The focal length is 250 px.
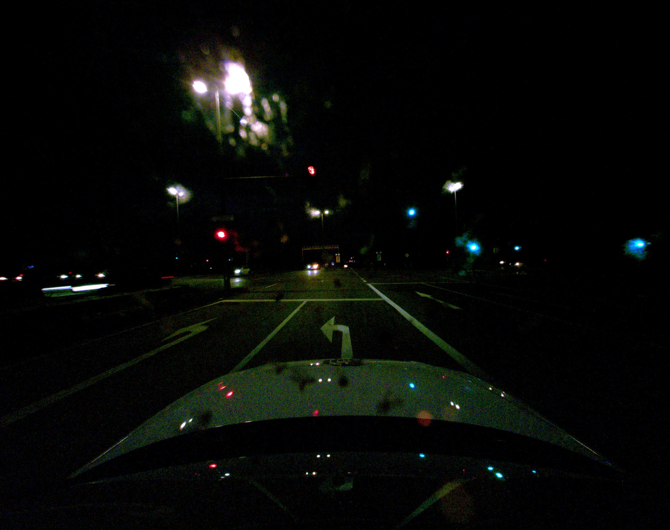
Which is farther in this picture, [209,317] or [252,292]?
[252,292]

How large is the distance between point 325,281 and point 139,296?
14321mm

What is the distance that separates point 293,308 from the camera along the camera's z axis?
28.5 feet

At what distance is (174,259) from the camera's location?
33.2 metres

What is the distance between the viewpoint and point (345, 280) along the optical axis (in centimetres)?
2224

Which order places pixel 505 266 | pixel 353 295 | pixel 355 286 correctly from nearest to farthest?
pixel 353 295 < pixel 355 286 < pixel 505 266

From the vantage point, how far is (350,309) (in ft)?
26.9

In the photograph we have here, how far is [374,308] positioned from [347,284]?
9792 mm

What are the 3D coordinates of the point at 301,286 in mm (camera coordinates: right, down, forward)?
(-2646, 1551, 17212)

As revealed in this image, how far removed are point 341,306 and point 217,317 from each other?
397 centimetres

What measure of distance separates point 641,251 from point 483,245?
2685 centimetres

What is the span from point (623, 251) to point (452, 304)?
64.8 meters

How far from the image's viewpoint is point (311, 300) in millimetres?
10458

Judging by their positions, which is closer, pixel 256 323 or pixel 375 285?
pixel 256 323

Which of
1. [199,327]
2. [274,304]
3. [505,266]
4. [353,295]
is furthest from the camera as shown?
[505,266]

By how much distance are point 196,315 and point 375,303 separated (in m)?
6.03

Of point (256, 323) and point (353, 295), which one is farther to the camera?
point (353, 295)

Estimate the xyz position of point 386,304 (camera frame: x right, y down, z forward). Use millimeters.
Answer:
(1653, 1448, 8905)

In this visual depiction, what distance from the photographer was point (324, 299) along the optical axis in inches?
420

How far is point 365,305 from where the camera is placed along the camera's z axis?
9.08 m

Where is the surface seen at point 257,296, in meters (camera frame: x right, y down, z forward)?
(-3.94, 1.56, 12.03)

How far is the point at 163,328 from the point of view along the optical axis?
6305mm

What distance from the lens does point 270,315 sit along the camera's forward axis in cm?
762
